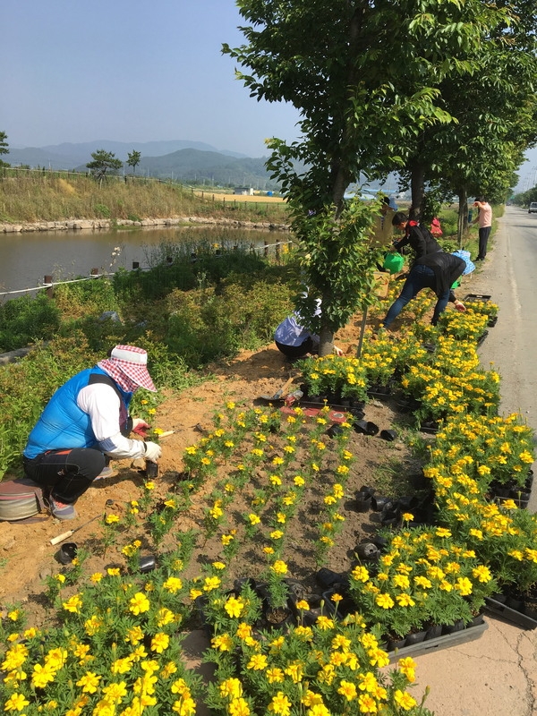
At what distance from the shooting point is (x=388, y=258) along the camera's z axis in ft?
23.4

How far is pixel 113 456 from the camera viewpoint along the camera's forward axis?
11.6ft

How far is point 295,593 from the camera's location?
268 centimetres

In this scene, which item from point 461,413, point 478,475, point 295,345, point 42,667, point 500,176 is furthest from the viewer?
point 500,176

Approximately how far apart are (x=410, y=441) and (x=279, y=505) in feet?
5.28

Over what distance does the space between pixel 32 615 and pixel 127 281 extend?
8.66 metres

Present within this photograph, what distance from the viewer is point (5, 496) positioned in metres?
3.34

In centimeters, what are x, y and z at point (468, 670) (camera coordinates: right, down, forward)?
(101, 158, 247)

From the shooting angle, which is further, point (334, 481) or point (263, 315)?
point (263, 315)

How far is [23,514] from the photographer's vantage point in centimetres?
342

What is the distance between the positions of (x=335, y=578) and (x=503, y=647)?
94cm

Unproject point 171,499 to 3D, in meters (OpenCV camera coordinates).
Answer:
(-0.67, 0.98, 3.39)

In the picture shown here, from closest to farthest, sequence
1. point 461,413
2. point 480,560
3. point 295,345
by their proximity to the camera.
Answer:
1. point 480,560
2. point 461,413
3. point 295,345

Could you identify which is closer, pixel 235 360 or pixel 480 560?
pixel 480 560

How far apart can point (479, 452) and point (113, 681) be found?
283 centimetres

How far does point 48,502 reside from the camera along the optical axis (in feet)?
11.6

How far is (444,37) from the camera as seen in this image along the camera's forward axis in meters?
4.39

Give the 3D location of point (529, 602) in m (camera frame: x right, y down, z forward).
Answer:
(1.48, 1.39, 2.78)

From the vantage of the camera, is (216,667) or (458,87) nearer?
(216,667)

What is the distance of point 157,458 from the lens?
397cm

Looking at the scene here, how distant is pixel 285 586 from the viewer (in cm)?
260

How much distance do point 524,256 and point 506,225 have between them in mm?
24599

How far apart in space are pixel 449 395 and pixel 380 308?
1.57m
